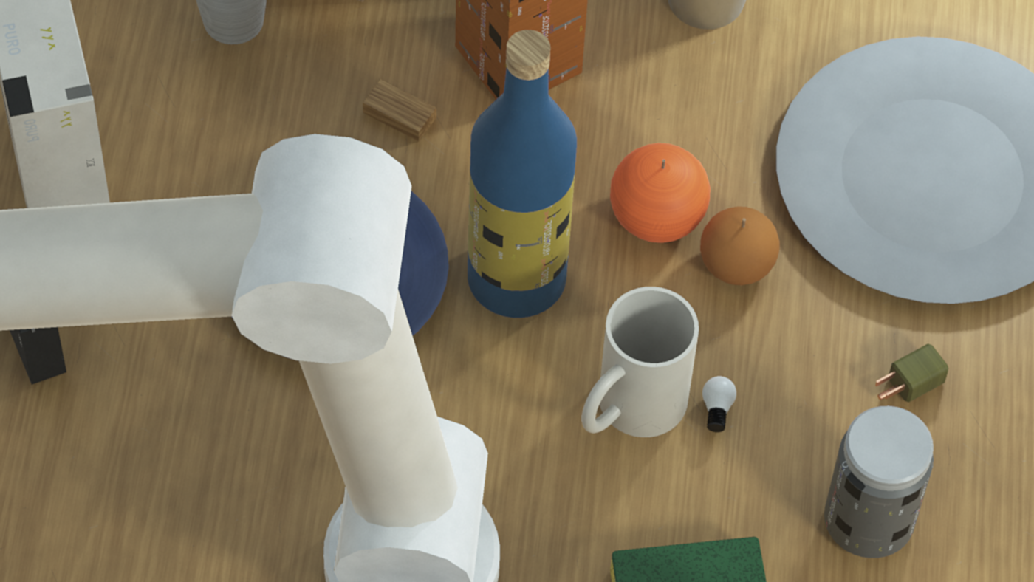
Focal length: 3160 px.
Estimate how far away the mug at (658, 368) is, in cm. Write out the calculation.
True size ≈ 6.7 cm
Edge pixels: (602, 354), (691, 377)
Size in pixels = √((691 − 602)² + (377 − 354)²) = 92 px
Depth = focal length × true size ÷ size in pixels = 3160 × 6.7 ÷ 92 = 230.1 cm
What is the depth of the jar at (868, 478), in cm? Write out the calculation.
True size ≈ 6.6 cm
Edge pixels: (834, 469), (924, 494)
Size in pixels = √((924 − 834)² + (494 − 469)²) = 93 px
Depth = focal length × true size ÷ size in pixels = 3160 × 6.6 ÷ 93 = 224.3 cm
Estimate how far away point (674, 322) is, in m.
2.31
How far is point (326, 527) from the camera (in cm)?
230.0
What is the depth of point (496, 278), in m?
2.35
